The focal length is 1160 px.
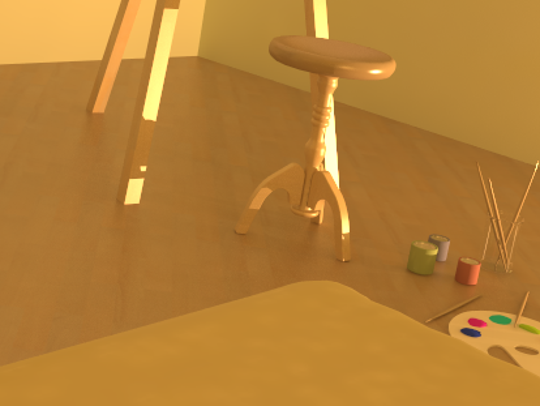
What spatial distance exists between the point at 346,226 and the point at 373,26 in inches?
81.4

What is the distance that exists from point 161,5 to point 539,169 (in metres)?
1.94

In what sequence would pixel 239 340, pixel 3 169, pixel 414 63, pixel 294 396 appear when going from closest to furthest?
pixel 294 396 → pixel 239 340 → pixel 3 169 → pixel 414 63

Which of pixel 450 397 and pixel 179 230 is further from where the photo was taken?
pixel 179 230

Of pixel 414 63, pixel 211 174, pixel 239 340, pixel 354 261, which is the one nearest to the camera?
pixel 239 340

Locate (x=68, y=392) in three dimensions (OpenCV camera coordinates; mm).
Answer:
(-227, 212, 1311)

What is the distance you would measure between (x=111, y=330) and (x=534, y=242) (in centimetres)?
164

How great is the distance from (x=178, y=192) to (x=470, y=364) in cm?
204

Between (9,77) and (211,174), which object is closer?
(211,174)

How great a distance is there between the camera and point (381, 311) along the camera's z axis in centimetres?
169

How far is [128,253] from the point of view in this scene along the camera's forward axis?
2.96 metres

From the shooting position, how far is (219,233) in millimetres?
3230

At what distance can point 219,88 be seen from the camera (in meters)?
5.09

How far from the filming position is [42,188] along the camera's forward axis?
334cm

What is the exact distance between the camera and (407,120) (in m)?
5.00

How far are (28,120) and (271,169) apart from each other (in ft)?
2.88

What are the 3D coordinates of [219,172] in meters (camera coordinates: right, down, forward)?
(-0.17, -0.10, 3.80)

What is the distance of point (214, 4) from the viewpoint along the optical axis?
5.63 m

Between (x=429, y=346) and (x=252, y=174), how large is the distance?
7.49 feet

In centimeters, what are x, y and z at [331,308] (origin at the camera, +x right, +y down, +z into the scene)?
(9, 15, 168)

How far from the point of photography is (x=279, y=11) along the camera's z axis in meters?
5.37

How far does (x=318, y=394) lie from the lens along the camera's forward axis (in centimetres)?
141

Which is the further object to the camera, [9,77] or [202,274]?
[9,77]
